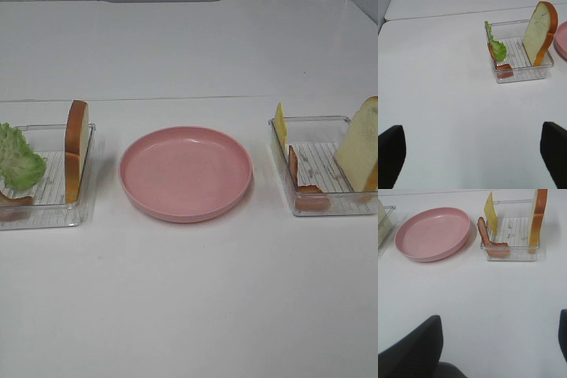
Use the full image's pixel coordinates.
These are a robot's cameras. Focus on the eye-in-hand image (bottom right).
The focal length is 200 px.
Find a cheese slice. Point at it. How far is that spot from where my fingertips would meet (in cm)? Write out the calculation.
Where the fingertips would meet: at (505, 342), depth ≈ 11.6 cm
Cheese slice: at (491, 218), depth ≈ 52.7 cm
Forward = object depth − fingertip depth = 52.7 − 11.6 = 41.1 cm
Right of the fingertips ≈ -1.9 cm
Down from the fingertips ≈ -18.7 cm
Distance = √(forward² + right² + down²) = √(41.1² + (-1.9)² + (-18.7)²) = 45.2 cm
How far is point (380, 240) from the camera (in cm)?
56.9
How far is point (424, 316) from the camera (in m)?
0.406
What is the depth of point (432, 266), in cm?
49.5
